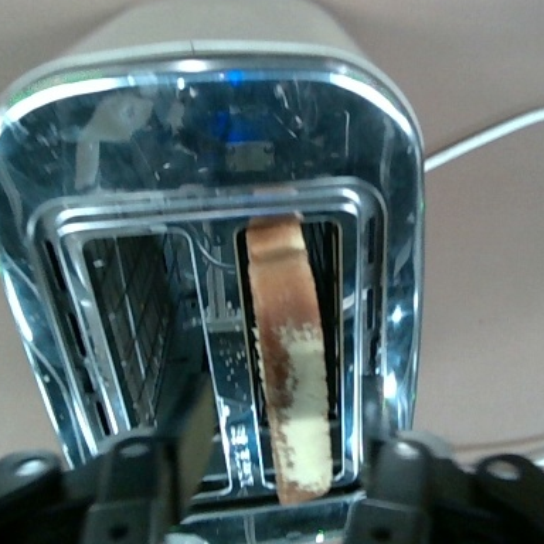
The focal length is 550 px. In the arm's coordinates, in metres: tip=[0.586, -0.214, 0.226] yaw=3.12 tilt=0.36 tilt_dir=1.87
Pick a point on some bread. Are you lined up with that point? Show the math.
Bread: at (285, 303)
Spot straight below the gripper: (285, 369)
Error right in the image ≈ 0.002 m
Error up in the image ≈ 0.021 m
Image right, in the arm's axes = (cos(yaw), sin(yaw)) = (cos(3.12), sin(3.12)) = (-1.000, 0.022)
Image up, in the arm's axes = (-sin(yaw), cos(yaw)) = (-0.022, -1.000)
Move = error right × image right + error up × image up = 0.002 × (-1.000, 0.022) + 0.021 × (-0.022, -1.000) = (-0.002, -0.021) m
Goal = tip + move = (0.586, -0.214) + (-0.002, -0.021) = (0.584, -0.235) m
Length of the move = √((-0.002)² + (-0.021)²) = 0.021 m
Lined up (within 0.02 m)? 0.021 ≥ 0.02, so no
